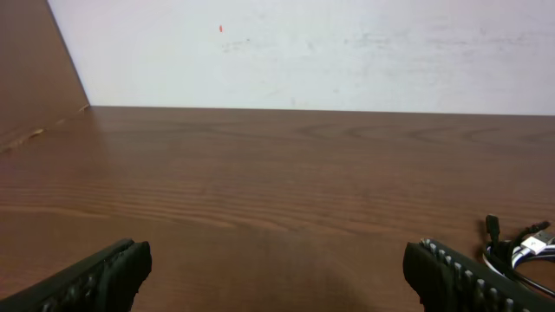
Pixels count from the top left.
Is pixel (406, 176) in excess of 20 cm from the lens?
Yes

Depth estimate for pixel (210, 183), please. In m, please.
0.406 m from the camera.

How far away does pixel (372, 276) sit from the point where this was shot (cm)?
About 27.2 cm.

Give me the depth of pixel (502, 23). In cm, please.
Maybe 49.4 cm.

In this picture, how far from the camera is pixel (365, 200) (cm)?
That's 36.3 cm.

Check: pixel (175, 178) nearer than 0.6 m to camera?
Yes

